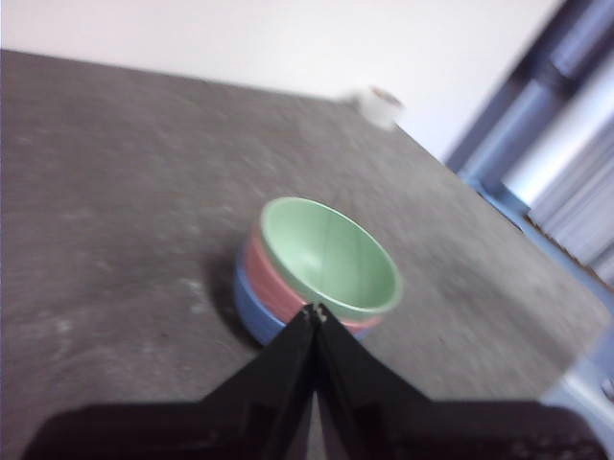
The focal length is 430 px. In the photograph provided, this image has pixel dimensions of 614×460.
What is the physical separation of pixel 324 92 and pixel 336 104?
4.0cm

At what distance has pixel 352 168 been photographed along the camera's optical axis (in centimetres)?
83.8

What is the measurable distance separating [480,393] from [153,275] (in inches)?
15.72

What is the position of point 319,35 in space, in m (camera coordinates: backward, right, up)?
(-0.925, 0.012, 0.413)

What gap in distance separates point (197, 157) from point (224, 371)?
34.3cm

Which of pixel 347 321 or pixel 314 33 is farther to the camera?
pixel 314 33

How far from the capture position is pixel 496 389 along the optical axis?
54.4 centimetres

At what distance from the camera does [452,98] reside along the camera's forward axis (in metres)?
1.40

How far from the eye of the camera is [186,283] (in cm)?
44.8

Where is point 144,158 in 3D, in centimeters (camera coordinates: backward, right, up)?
(-57.1, -22.2, 9.5)

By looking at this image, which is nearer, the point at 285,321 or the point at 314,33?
the point at 285,321

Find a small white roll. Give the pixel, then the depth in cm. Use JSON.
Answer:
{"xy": [380, 104], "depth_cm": 106.6}

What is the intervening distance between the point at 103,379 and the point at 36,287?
10.4cm

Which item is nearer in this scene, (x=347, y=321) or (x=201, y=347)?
(x=347, y=321)

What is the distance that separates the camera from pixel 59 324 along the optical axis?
1.174ft

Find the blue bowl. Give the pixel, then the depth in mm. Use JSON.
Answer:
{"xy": [250, 310], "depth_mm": 371}

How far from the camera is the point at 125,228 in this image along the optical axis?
18.37 inches

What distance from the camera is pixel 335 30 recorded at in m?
0.94

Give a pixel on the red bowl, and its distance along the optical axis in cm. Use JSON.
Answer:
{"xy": [261, 271], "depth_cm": 36.2}

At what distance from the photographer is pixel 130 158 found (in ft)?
1.83
